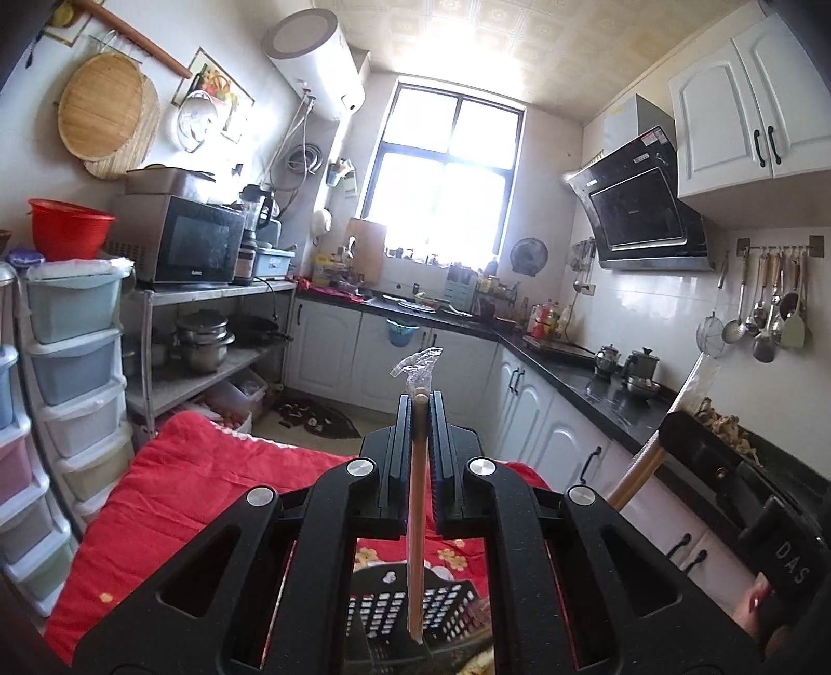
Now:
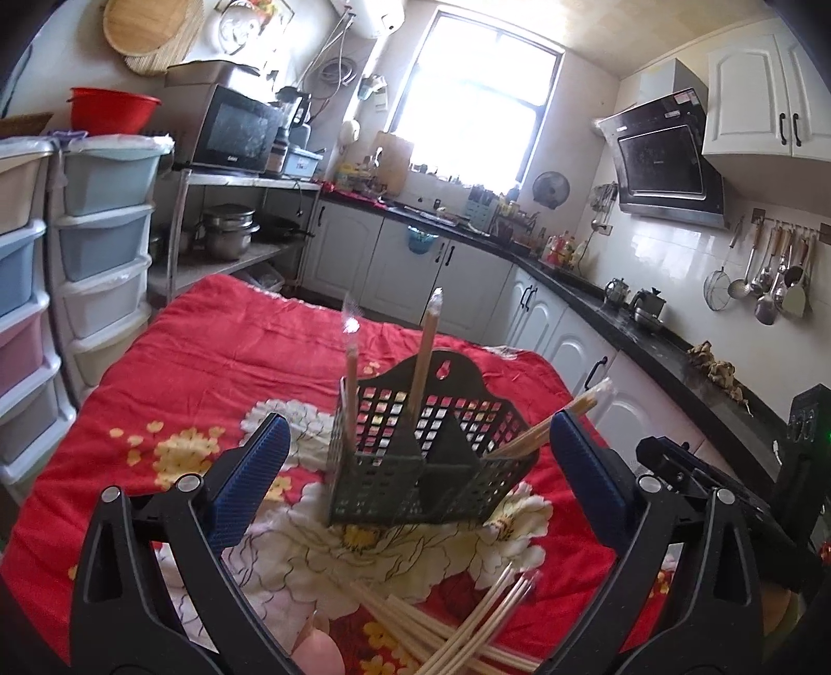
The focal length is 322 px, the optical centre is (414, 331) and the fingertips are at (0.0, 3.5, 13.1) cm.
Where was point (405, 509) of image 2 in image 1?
out of view
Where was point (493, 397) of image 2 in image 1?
[450, 582]
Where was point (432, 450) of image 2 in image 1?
[388, 645]
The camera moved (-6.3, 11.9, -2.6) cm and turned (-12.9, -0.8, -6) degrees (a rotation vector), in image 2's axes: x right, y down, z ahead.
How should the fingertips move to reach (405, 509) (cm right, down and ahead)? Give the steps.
Same point in image 1: out of view, so can't triangulate
Estimated depth ≈ 25.5 cm
Right of the camera ≈ -0.8 cm
Down from the camera ≈ 15.9 cm
From the fingertips = (right, down, depth) − fingertips = (-0.8, 15.9, 25.5) − (0.0, 3.5, 13.1) = (-0.8, 12.4, 12.4) cm
Would closing now pinch that exact spot? no
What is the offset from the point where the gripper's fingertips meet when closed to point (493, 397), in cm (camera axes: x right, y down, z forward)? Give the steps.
Same point in image 1: (450, 582)
Lens distortion: too large to triangulate
Estimated depth ≈ 30.9 cm
Right of the camera ≈ 7.9 cm
Down from the camera ≈ 6.6 cm
From the fingertips = (right, down, depth) − fingertips = (7.9, 6.6, 30.9) − (0.0, 3.5, 13.1) = (7.9, 3.1, 17.8) cm
Would closing now pinch that exact spot? no
